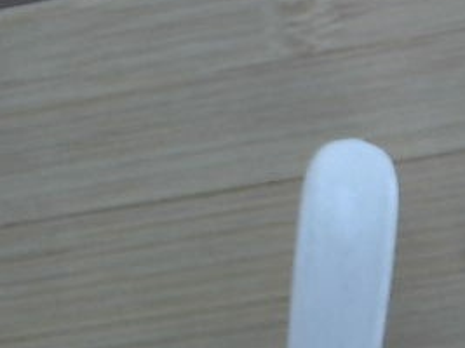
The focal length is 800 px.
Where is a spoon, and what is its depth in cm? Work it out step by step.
Location: (347, 207)
Endpoints: (290, 325), (382, 335)
Size in pixels = √((382 − 290)² + (335 − 325)²) = 93 px
Actual size ≈ 1.7 cm
Depth = focal length × actual size ÷ size in pixels = 800 × 1.7 ÷ 93 = 14.6 cm
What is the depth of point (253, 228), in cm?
15.5
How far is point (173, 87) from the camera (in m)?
0.154
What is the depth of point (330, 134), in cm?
15.2
